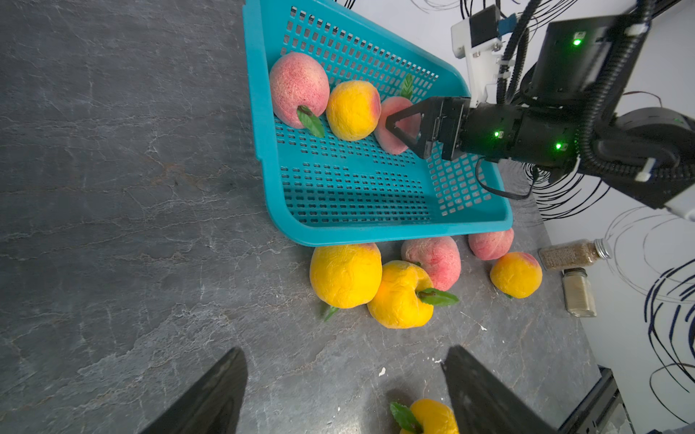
Q1. Which of the two, the spot at pixel (182, 32) or the spot at pixel (224, 281), is further from the camera?
A1. spot at pixel (182, 32)

Q2. Between the spot at pixel (631, 142) and the spot at pixel (564, 369), how much farther out is the latter? I need it in mm.
A2. 292

Q3. What distance is the spot at pixel (513, 309) from the camera at? I need it in mm.
A3. 471

Q4. Please tell me the depth of the spot at pixel (445, 132) as seen from the camera. I need it in mm.
A4. 291

